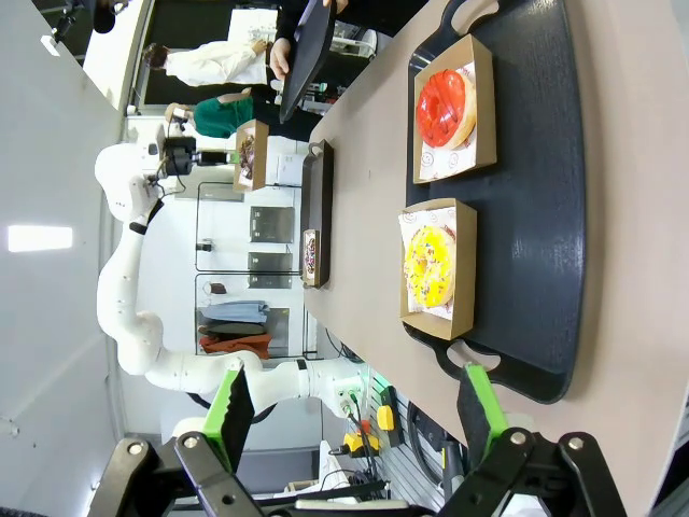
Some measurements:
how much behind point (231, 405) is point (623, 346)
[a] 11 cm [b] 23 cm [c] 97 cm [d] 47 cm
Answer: a
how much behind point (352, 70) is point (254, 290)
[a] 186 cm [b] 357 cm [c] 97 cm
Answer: a
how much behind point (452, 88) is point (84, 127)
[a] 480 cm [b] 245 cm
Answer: b
